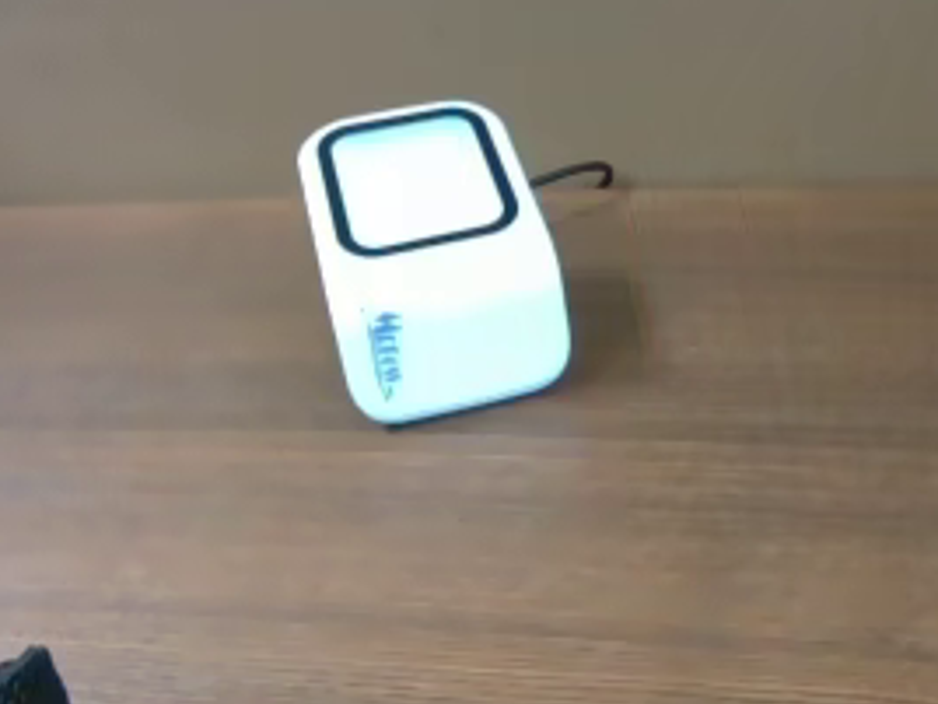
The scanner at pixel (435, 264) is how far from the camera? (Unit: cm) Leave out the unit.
42.9

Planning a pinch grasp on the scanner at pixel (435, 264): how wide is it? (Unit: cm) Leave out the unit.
8.7

